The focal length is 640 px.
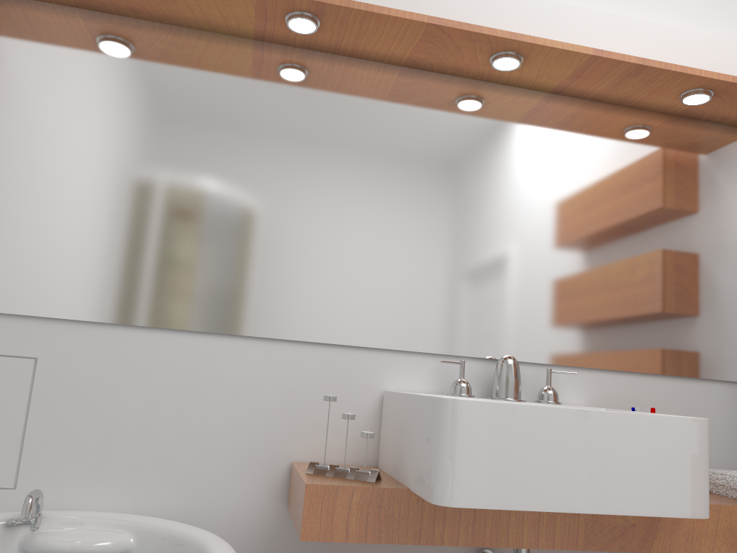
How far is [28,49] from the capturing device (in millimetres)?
1779

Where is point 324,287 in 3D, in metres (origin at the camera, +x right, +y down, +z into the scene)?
(-0.13, 0.03, 1.85)

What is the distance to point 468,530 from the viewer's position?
4.87 ft

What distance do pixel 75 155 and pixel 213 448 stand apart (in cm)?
89

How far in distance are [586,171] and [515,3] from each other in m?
0.57

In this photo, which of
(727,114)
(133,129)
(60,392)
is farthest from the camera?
(727,114)

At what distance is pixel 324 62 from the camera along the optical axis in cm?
195

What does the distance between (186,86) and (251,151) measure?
265 mm

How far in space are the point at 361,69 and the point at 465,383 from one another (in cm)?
100

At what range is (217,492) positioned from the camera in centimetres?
172

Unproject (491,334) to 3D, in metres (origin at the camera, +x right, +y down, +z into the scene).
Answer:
(0.37, 0.18, 1.94)

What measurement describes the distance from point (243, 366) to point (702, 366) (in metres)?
1.46

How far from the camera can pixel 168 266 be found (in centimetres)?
177

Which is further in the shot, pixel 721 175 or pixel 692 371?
pixel 721 175

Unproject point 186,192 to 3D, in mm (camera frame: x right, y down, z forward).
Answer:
(-516, -238, 1811)

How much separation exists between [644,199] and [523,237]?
46 centimetres

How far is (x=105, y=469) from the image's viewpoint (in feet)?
5.49

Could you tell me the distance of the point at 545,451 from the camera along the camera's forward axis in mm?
1352

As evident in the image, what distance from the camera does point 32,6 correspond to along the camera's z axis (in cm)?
180

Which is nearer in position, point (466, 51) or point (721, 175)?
point (466, 51)

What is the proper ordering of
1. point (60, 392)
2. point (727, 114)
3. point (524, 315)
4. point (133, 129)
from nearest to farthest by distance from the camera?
point (60, 392), point (133, 129), point (524, 315), point (727, 114)

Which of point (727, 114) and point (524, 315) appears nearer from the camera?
point (524, 315)

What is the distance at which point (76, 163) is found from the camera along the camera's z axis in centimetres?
176
